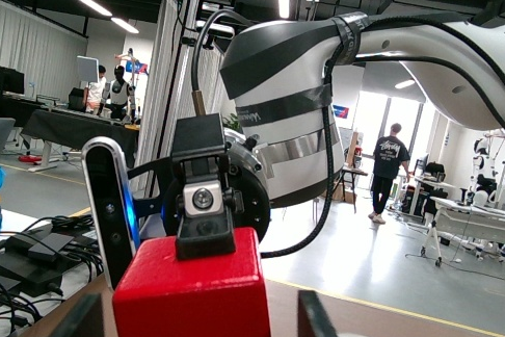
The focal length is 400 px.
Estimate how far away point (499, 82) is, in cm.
41.9
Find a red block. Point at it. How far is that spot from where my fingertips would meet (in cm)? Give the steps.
Where the fingertips would meet: at (201, 305), depth ≈ 16.4 cm
Red block: at (192, 317), depth ≈ 14.2 cm
Forward = object depth - fingertip depth = 14.2 - 16.4 = -2.2 cm
Right of the fingertips ≈ -0.2 cm
Down from the fingertips ≈ -0.4 cm
Total distance = √(forward² + right² + down²) = √((-2.2)² + (-0.2)² + (-0.4)²) = 2.2 cm
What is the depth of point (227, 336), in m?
0.14
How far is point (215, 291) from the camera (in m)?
0.14
